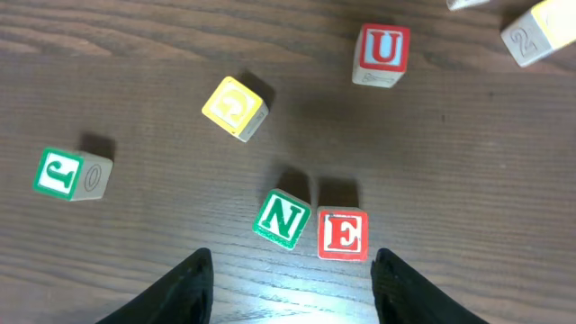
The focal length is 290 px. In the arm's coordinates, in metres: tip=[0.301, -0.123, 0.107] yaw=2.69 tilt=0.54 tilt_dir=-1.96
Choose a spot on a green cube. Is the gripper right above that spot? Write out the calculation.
Green cube: at (281, 221)
Going straight down, the gripper lands at: (293, 228)
Error right in the image ≈ -0.008 m
Error up in the image ≈ 0.004 m
Image right, in the arm's axes = (cos(yaw), sin(yaw)) = (cos(2.69), sin(2.69)) = (-0.900, 0.436)
Image up, in the arm's axes = (-sin(yaw), cos(yaw)) = (-0.436, -0.900)
Move = error right × image right + error up × image up = -0.008 × (-0.900, 0.436) + 0.004 × (-0.436, -0.900) = (0.005, -0.007) m
Goal = tip + move = (0.301, -0.123) + (0.005, -0.007) = (0.306, -0.130) m
Distance to move = √(0.005² + (-0.007)²) = 0.009 m
Lined up (within 0.02 m)? 0.009 < 0.02, so yes
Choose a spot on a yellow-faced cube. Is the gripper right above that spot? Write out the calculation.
Yellow-faced cube: at (235, 108)
Going straight down, the gripper lands at: (293, 228)
Error right in the image ≈ -0.038 m
Error up in the image ≈ 0.076 m
Image right, in the arm's axes = (cos(yaw), sin(yaw)) = (cos(2.69), sin(2.69)) = (-0.900, 0.436)
Image up, in the arm's axes = (-sin(yaw), cos(yaw)) = (-0.436, -0.900)
Move = error right × image right + error up × image up = -0.038 × (-0.900, 0.436) + 0.076 × (-0.436, -0.900) = (0.001, -0.085) m
Goal = tip + move = (0.301, -0.123) + (0.001, -0.085) = (0.302, -0.208) m
Distance to move = √(0.001² + (-0.085)²) = 0.085 m
Lined up (within 0.02 m)? 0.085 ≥ 0.02, so no
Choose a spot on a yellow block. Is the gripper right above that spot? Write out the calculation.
Yellow block: at (559, 17)
Going straight down, the gripper lands at: (293, 228)
Error right in the image ≈ 0.162 m
Error up in the image ≈ 0.131 m
Image right, in the arm's axes = (cos(yaw), sin(yaw)) = (cos(2.69), sin(2.69)) = (-0.900, 0.436)
Image up, in the arm's axes = (-sin(yaw), cos(yaw)) = (-0.436, -0.900)
Move = error right × image right + error up × image up = 0.162 × (-0.900, 0.436) + 0.131 × (-0.436, -0.900) = (-0.203, -0.047) m
Goal = tip + move = (0.301, -0.123) + (-0.203, -0.047) = (0.098, -0.170) m
Distance to move = √((-0.203)² + (-0.047)²) = 0.208 m
Lined up (within 0.02 m)? 0.208 ≥ 0.02, so no
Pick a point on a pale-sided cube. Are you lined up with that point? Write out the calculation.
Pale-sided cube: at (73, 175)
Going straight down, the gripper lands at: (293, 228)
Error right in the image ≈ -0.147 m
Error up in the image ≈ 0.032 m
Image right, in the arm's axes = (cos(yaw), sin(yaw)) = (cos(2.69), sin(2.69)) = (-0.900, 0.436)
Image up, in the arm's axes = (-sin(yaw), cos(yaw)) = (-0.436, -0.900)
Move = error right × image right + error up × image up = -0.147 × (-0.900, 0.436) + 0.032 × (-0.436, -0.900) = (0.118, -0.093) m
Goal = tip + move = (0.301, -0.123) + (0.118, -0.093) = (0.419, -0.216) m
Distance to move = √(0.118² + (-0.093)²) = 0.150 m
Lined up (within 0.02 m)? 0.150 ≥ 0.02, so no
